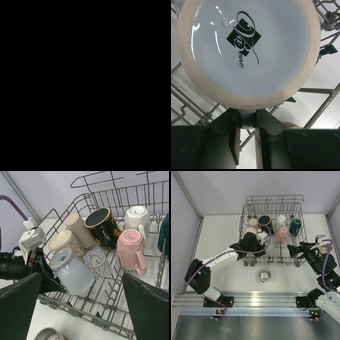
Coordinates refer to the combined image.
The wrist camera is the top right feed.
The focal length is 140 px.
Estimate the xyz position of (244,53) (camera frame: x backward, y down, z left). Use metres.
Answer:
(-0.069, -0.015, 0.005)

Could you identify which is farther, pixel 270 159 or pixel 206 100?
pixel 206 100

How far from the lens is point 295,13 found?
0.063 metres

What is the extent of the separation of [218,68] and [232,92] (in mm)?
13

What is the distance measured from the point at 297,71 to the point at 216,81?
0.038 metres

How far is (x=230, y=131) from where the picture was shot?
0.217ft

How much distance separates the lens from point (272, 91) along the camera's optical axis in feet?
0.218

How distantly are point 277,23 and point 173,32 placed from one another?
0.235 meters

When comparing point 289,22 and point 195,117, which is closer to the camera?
point 289,22

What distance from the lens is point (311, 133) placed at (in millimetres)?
33

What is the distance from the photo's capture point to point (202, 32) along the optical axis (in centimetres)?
6.2

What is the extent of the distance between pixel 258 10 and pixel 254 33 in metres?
0.010

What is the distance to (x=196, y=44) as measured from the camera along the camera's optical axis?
0.201 ft

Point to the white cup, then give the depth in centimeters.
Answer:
(246, 52), 6.9 centimeters

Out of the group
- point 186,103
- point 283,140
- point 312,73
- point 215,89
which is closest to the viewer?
point 283,140

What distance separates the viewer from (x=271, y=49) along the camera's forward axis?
0.227 ft

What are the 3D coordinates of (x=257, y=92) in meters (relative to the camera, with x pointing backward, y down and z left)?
(-0.066, 0.004, -0.001)

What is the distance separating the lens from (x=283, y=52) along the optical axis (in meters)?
0.068
